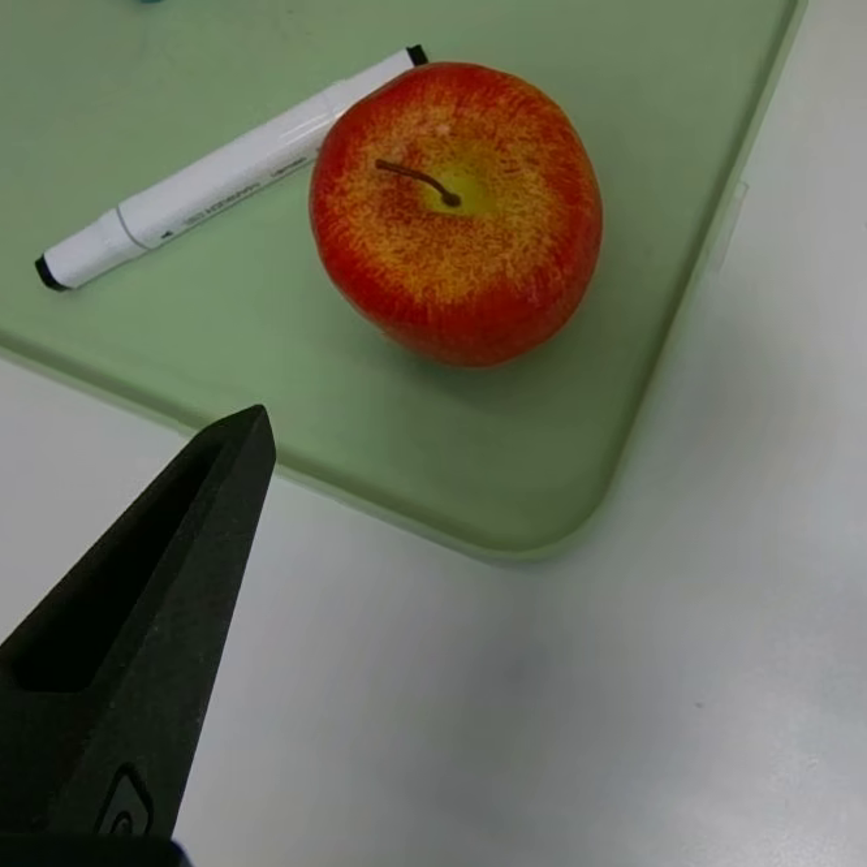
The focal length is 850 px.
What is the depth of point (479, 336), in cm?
22.0
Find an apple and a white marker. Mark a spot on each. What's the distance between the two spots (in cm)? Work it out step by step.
Apple: at (456, 212), depth: about 21.7 cm
White marker: at (271, 151), depth: about 27.9 cm
Gap across the image: about 7.7 cm
Depth gap = 27.9 - 21.7 = 6.2 cm
Distance = sqrt(gap across the image^2 + depth gap^2) = sqrt(7.7^2 + 6.2^2) = 9.9 cm
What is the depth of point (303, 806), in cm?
27.5
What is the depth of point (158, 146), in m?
0.301
